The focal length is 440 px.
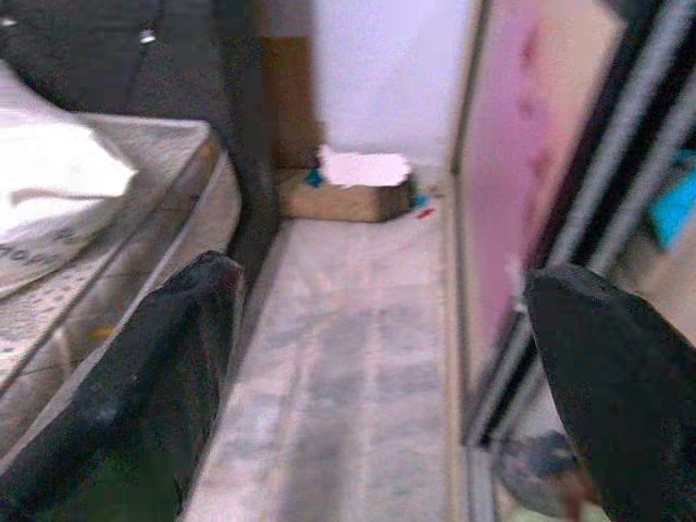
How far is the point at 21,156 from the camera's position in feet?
1.775

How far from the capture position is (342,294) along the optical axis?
107.2 centimetres

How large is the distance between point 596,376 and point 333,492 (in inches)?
31.44

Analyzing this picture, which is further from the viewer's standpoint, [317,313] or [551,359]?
[317,313]

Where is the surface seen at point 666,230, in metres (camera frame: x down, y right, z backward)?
(-0.028, 0.328, -0.455)

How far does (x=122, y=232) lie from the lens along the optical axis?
63.5 cm

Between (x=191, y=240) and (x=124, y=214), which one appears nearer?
(x=124, y=214)

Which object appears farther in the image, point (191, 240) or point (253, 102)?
point (253, 102)

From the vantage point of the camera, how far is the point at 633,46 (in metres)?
0.302

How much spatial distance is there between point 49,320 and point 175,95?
0.519m

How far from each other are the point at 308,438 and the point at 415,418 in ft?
0.683

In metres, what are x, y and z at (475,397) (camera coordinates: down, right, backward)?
(0.209, 0.191, -0.659)

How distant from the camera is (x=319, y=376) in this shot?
36.19 inches

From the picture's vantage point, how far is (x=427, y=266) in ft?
3.719

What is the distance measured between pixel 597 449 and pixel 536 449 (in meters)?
0.579

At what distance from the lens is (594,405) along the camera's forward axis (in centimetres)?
7.7

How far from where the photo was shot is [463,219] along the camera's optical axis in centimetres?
101.7

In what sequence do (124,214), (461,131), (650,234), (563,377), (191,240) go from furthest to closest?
(461,131) > (191,240) > (124,214) > (650,234) > (563,377)

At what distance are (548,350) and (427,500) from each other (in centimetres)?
76.5

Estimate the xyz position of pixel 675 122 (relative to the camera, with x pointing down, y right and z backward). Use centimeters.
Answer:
(-9.5, 23.1, -31.1)

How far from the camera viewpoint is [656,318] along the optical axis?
2.78 inches

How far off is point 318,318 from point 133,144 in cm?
52.5

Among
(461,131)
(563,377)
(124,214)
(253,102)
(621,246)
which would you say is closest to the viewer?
(563,377)
